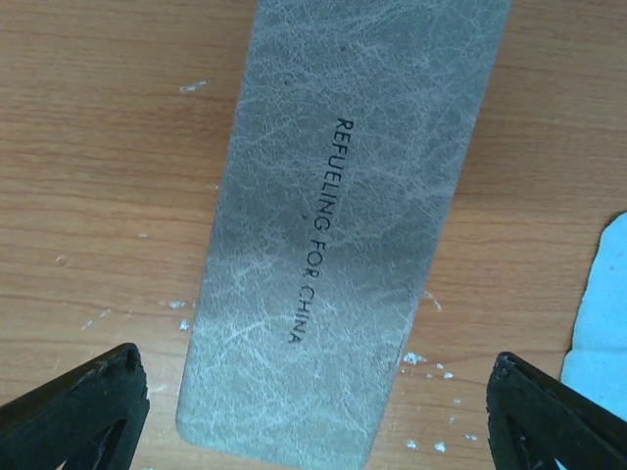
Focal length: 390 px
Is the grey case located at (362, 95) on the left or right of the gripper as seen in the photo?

The grey case? right.

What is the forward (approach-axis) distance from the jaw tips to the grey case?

It's 38 mm.

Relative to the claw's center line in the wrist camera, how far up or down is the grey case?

Go 58 mm up.

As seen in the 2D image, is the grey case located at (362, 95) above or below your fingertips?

The grey case located at (362, 95) appears above the fingertips in the 2D image.

